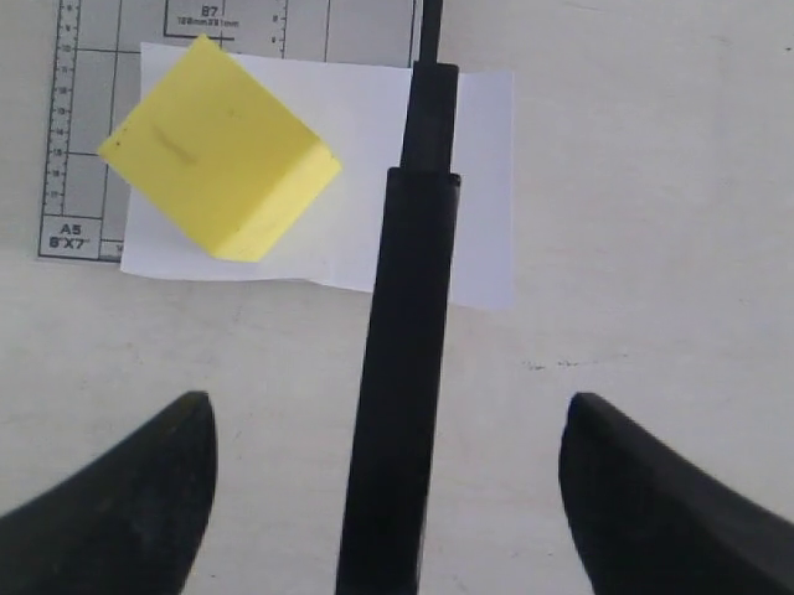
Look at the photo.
Measured across, the yellow cube at 217,149 comes to 7.7 cm.
The straight-line distance between the black cutter blade at 410,373 and the white paper at 484,186 is 15.4 cm.
In camera coordinates, the yellow cube at 217,149 has a depth of 22.7 cm.
In camera coordinates, the white paper at 484,186 has a depth of 28.0 cm.
